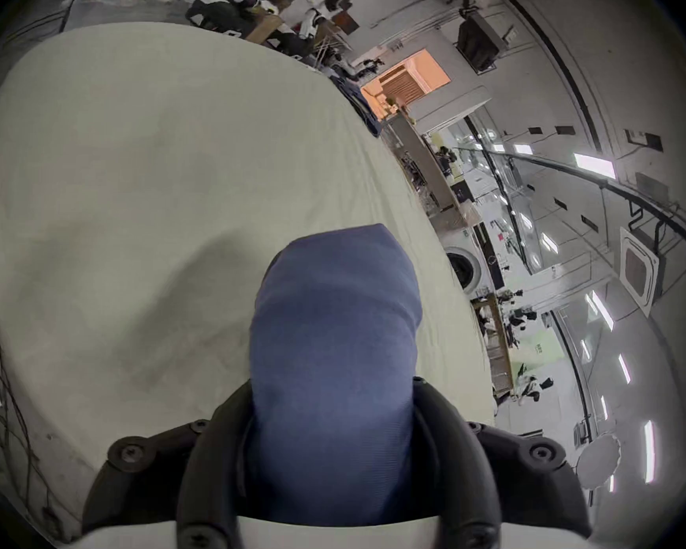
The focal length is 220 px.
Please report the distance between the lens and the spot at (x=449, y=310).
~0.625 m
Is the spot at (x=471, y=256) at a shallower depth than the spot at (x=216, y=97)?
no
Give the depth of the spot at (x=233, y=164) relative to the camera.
~0.167 m
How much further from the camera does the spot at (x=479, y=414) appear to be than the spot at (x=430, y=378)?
~0.311 m
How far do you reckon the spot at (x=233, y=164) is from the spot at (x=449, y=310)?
~0.653 m
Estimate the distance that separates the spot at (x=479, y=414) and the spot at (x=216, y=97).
~1.107 m
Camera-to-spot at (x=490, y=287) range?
~1.478 m
